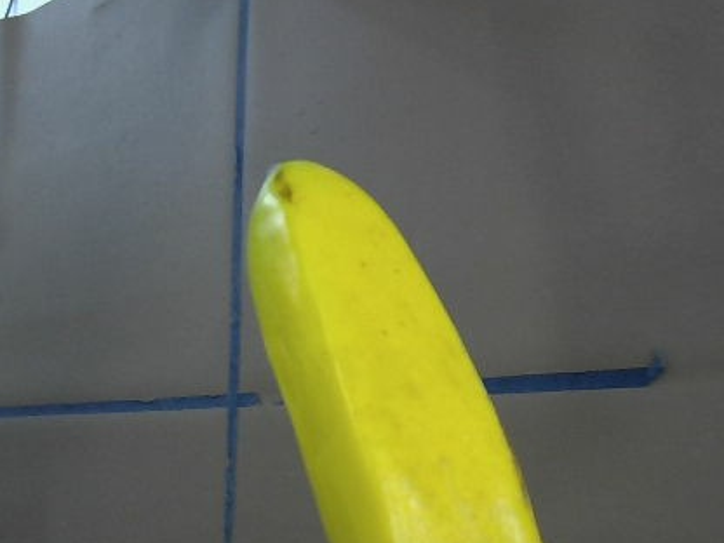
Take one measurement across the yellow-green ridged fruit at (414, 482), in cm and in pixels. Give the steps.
Real span ~ 3.3 cm
Opposite edges: (319, 508), (512, 457)
Span in the image = sqrt((512 - 319)**2 + (508 - 457)**2) = 200 px
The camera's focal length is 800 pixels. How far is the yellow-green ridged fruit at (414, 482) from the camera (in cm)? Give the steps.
Depth = focal length * real span / span in the image = 800 * 3.3 / 200 = 13.2 cm
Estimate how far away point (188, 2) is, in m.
0.663
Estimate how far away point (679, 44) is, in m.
0.425
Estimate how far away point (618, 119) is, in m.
0.440
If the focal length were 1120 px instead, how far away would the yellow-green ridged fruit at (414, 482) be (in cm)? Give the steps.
Depth = focal length * real span / span in the image = 1120 * 3.3 / 200 = 18.5 cm
